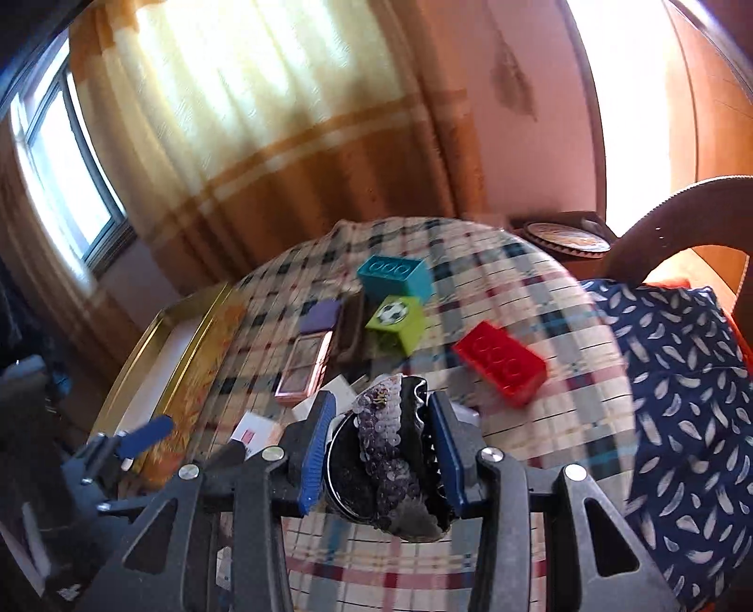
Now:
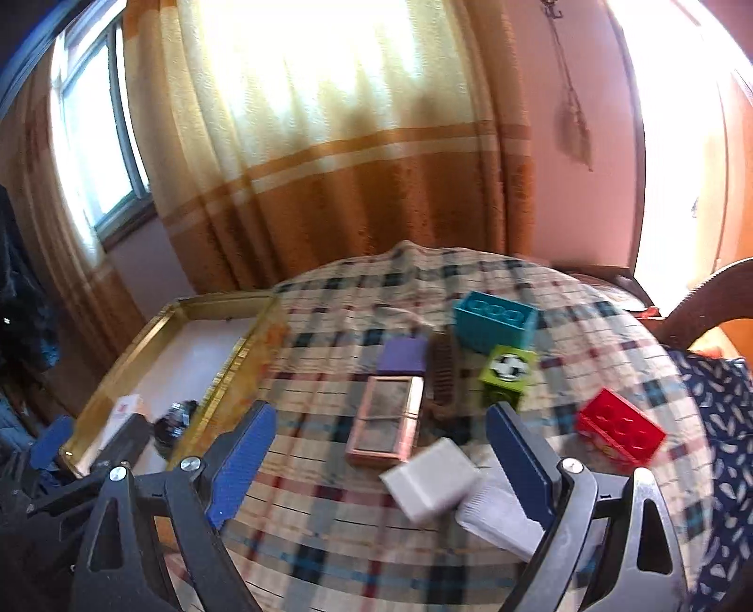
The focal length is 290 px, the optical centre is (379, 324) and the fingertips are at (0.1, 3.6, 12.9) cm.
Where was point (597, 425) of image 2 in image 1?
[472, 357]
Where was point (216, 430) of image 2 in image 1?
[189, 396]
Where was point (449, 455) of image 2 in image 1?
[338, 388]
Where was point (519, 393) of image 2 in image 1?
[398, 334]
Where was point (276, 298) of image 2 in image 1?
[232, 289]
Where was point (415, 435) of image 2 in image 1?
[320, 376]
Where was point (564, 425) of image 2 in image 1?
[450, 360]
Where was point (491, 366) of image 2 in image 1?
[378, 314]
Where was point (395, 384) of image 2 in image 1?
[312, 340]
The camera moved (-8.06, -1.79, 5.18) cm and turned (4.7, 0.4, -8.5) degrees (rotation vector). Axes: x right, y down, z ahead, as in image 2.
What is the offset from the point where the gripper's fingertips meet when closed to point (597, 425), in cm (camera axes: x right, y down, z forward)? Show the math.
Match in image 1: (472, 357)
Lens distortion: too large to triangulate
Depth ≈ 13.5 cm
Right of the camera ≈ 13.6 cm
Down from the camera ≈ 6.3 cm
From the fingertips = (right, down, depth) - fingertips = (13.6, 6.3, 13.5) - (0.1, 3.6, 12.9) = (13.5, 2.7, 0.6) cm
Between the fingers? no
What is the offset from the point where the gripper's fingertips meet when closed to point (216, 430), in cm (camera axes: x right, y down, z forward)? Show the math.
Match in image 1: (189, 396)
Lens distortion: too large to triangulate
Depth ≈ 19.8 cm
Right of the camera ≈ -13.3 cm
Down from the camera ≈ 8.7 cm
From the fingertips = (right, down, depth) - fingertips = (-13.3, 8.7, 19.8) - (0.1, 3.6, 12.9) = (-13.4, 5.1, 6.9) cm
Between the fingers? no
